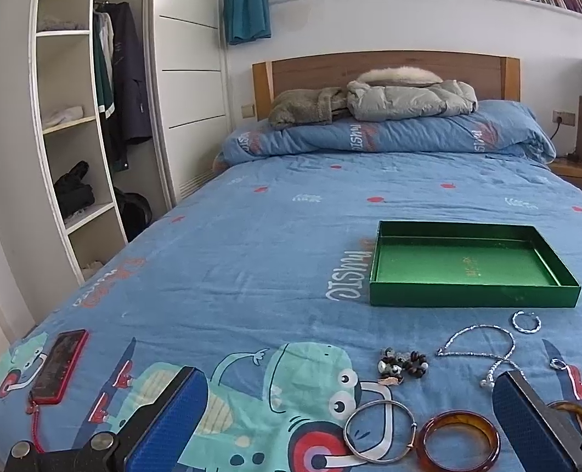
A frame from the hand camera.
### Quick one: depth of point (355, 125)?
Approximately 142.1 cm

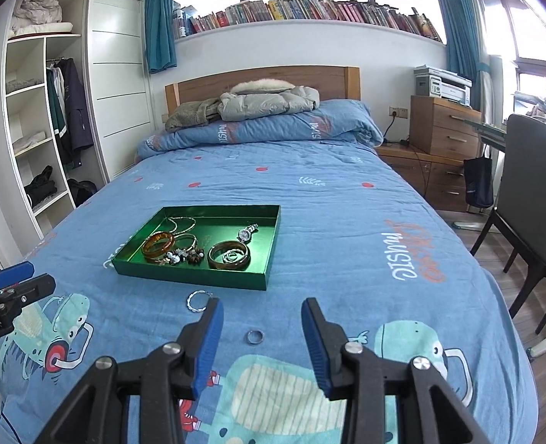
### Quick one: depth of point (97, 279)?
Approximately 36.7 cm

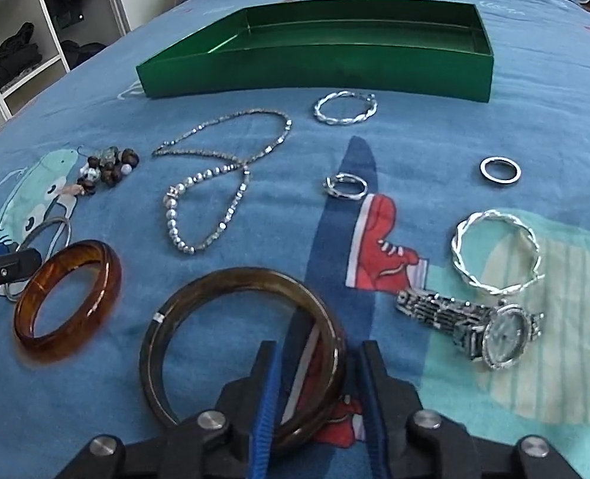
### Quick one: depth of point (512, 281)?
Approximately 12.2 cm

